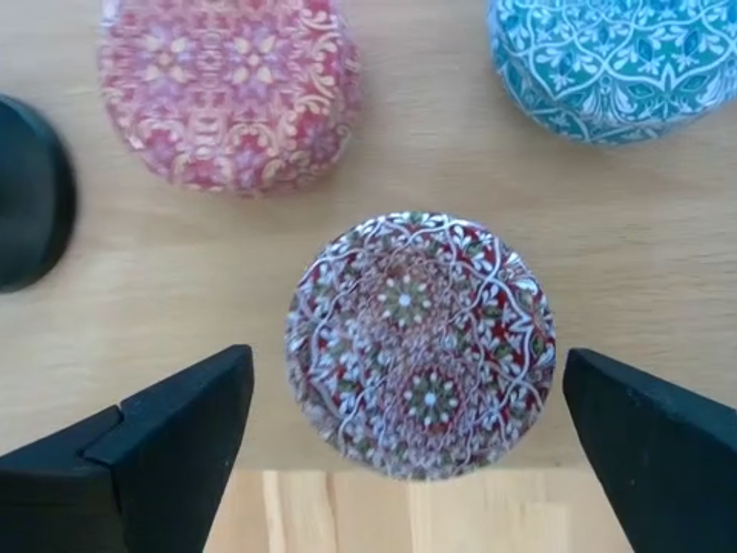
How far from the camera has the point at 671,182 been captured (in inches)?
5.37

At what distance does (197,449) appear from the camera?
0.078 metres

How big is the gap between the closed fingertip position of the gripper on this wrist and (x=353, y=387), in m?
0.014

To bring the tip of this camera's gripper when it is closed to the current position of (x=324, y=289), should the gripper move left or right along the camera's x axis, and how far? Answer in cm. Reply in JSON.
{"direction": "left", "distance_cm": 1.9}

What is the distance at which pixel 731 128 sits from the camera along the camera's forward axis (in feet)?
0.436

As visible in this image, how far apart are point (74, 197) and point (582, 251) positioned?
0.164 metres

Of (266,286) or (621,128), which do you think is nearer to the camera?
(621,128)

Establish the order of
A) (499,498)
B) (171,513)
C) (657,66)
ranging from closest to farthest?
(171,513)
(657,66)
(499,498)

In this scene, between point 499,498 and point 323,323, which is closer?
point 323,323

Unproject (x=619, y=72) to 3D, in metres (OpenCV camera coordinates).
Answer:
(0.051, -0.041, 0.101)

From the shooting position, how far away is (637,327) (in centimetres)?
14.0

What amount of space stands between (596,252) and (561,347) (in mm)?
29

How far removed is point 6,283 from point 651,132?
19.7 centimetres

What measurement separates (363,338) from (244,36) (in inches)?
2.95

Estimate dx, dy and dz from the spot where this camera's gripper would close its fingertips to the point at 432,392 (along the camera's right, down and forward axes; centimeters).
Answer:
(0.6, 0.6, 0.3)

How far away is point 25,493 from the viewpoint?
4.4 cm

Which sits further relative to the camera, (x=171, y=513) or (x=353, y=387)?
(x=353, y=387)

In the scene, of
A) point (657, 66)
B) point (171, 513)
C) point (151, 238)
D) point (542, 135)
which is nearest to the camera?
point (171, 513)

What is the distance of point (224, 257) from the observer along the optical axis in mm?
160

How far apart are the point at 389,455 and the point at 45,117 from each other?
0.525 ft

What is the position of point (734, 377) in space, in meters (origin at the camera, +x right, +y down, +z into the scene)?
(0.101, 0.028, 0.136)

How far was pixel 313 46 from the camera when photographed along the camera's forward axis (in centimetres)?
11.2

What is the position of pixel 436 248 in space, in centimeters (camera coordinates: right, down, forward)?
(1.5, -0.6, 11.0)

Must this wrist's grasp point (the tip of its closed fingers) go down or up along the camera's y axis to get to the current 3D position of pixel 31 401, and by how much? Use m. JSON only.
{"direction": "down", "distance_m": 0.025}

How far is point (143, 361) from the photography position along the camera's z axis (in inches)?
6.58

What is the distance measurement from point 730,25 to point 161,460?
0.418ft

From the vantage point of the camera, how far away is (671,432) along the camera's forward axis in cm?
7.4
